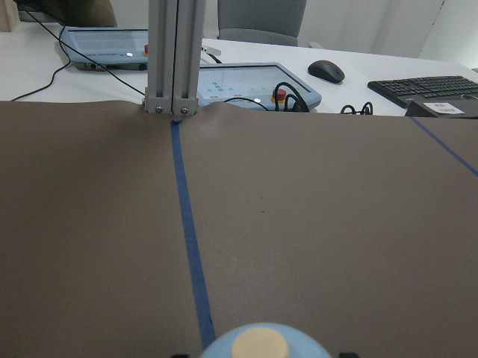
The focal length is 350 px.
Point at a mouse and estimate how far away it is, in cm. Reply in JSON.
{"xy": [326, 70], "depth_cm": 92.9}
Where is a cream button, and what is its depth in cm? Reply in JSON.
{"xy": [258, 347], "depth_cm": 14.6}
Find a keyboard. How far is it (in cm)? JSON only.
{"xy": [437, 89], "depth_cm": 97.8}
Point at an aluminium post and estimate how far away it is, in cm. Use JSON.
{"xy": [175, 55], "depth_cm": 42.4}
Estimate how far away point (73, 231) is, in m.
0.28
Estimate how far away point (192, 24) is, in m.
0.41
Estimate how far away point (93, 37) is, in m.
0.83
